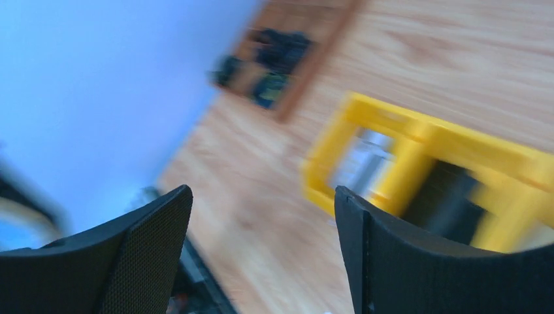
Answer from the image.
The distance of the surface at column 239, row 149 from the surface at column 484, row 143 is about 46 cm.
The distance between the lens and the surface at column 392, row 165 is 36 cm.
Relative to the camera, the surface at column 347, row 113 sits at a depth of 42 cm.
